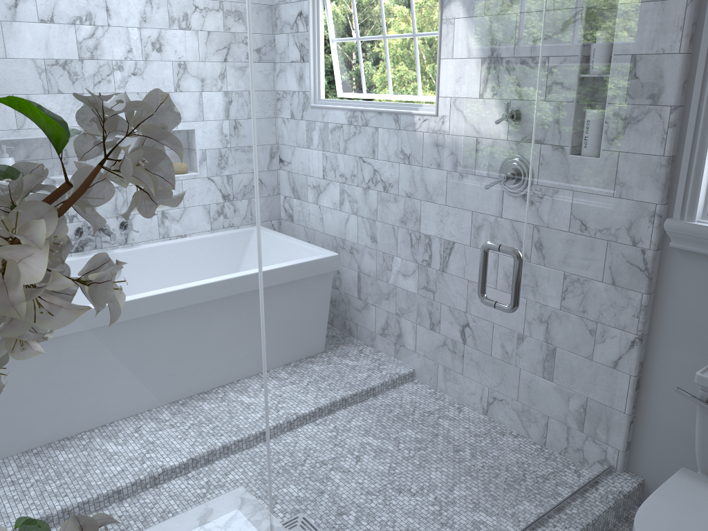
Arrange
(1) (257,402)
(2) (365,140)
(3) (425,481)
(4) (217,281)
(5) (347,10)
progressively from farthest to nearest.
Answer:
(5) (347,10), (2) (365,140), (4) (217,281), (1) (257,402), (3) (425,481)

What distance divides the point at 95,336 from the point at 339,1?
335cm

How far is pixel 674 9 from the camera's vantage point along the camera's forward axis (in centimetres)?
460

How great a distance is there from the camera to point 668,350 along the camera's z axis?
86.4 inches

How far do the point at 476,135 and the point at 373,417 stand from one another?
83.8 inches

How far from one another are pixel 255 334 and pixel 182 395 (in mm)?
588

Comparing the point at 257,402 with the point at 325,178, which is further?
the point at 325,178

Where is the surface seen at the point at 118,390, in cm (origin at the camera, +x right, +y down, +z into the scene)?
(-145, 77, 378)

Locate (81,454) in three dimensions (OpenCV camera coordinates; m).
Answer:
(-1.57, 1.09, 3.54)

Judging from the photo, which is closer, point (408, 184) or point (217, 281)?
point (217, 281)

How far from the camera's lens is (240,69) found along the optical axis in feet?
17.3

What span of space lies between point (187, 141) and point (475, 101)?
236cm

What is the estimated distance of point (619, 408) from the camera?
424 centimetres

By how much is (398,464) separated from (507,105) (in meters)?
2.60

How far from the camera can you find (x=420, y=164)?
14.6 ft

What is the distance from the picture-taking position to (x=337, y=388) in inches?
149

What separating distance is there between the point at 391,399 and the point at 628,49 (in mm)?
3081

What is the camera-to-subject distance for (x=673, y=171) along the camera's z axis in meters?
2.07

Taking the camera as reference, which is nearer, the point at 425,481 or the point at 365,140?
the point at 425,481

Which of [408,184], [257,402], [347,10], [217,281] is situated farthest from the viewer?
[347,10]

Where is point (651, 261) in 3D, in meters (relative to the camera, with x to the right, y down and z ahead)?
(1.04, -0.02, 2.14)

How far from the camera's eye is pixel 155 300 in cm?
397

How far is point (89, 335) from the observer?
12.7 feet
